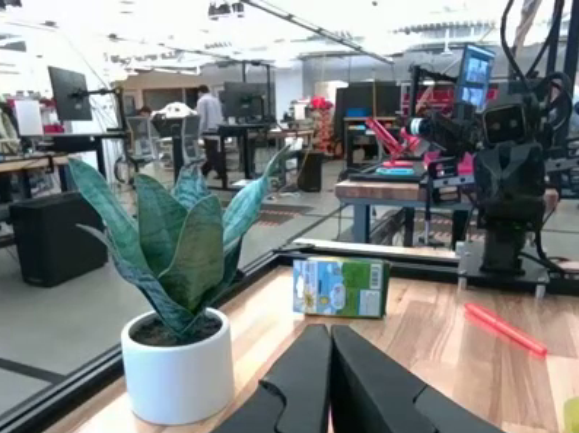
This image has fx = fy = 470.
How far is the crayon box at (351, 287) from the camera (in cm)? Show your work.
Physical size ≈ 12.2 cm
Endpoints: (292, 284), (387, 289)
Size in pixels = √((387 - 292)² + (289 - 284)²) = 95 px
Distance = focal length × physical size / size in pixels = 470 × 12.2 / 95 = 60.4 cm
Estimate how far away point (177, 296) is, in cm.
38.9
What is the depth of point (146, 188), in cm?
32.4
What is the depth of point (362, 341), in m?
0.094
